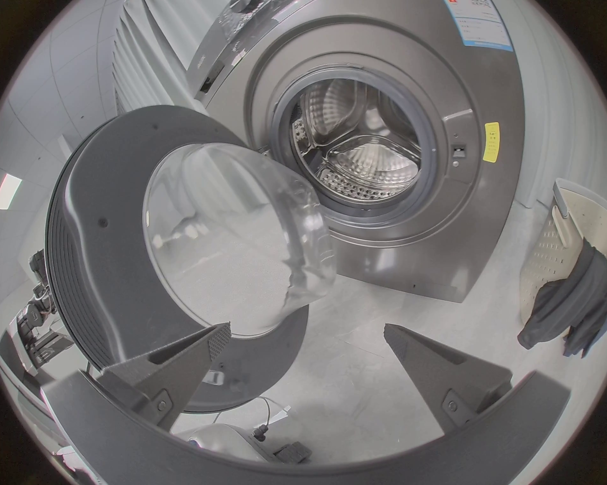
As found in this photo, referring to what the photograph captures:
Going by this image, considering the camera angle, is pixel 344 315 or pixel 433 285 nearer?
pixel 433 285

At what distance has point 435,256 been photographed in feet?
0.991

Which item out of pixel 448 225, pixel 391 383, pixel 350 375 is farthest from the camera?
pixel 350 375

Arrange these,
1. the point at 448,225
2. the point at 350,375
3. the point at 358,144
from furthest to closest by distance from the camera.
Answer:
the point at 358,144
the point at 350,375
the point at 448,225

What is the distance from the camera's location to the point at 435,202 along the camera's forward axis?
8.97 inches

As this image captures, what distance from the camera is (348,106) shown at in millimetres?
402

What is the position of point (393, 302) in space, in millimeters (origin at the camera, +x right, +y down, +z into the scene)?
(300, 201, 494)

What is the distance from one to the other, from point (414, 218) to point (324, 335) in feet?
1.527

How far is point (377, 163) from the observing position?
48.8 cm

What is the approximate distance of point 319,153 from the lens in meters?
0.580

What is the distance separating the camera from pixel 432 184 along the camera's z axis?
0.691 ft

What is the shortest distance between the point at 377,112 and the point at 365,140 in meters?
0.106

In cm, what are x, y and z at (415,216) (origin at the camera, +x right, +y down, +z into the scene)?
(20.7, -4.8, 27.0)

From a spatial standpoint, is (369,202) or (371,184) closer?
(369,202)

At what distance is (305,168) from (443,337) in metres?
0.613

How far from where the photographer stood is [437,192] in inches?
8.42

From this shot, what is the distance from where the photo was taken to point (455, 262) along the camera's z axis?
0.914 ft

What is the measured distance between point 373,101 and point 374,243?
396 mm

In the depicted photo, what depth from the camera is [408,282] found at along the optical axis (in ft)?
1.394

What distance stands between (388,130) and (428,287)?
1.536ft

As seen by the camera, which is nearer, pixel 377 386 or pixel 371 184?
pixel 377 386

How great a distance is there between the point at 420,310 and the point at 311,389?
1.383 feet

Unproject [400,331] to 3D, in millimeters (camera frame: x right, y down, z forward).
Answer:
(58, 54, 83)
